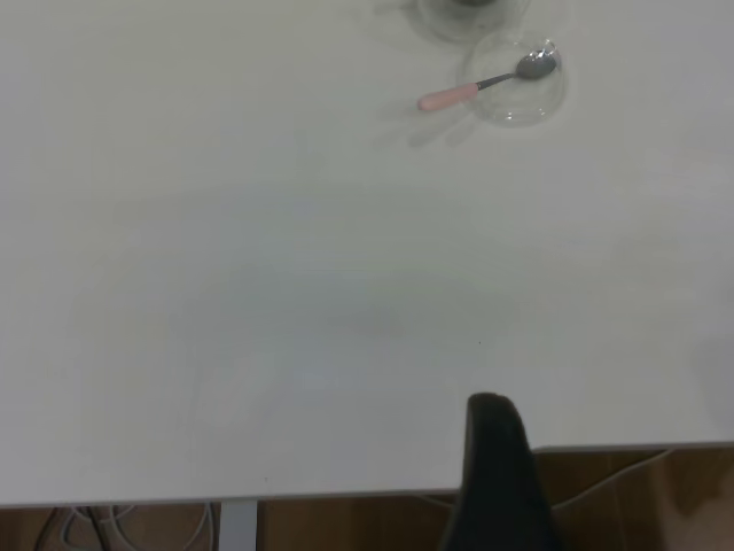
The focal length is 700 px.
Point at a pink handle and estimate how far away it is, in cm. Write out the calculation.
Position in the image: (439, 100)
Opposite edges: (418, 106), (477, 90)
Size in pixels = √((477 - 418)² + (106 - 90)²) = 61 px
Real size ≈ 5.1 cm
Depth = focal length · real size / size in pixels = 700 · 5.1 / 61 = 58.5 cm
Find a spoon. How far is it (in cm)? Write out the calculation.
Position in the image: (536, 66)
Opposite edges: (425, 109), (553, 58)
Size in pixels = √((553 - 425)² + (109 - 58)²) = 138 px
Real size ≈ 12.0 cm
Depth = focal length · real size / size in pixels = 700 · 12.0 / 138 = 60.9 cm
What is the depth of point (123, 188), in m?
0.538
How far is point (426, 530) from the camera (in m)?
1.125
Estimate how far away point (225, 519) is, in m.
1.133
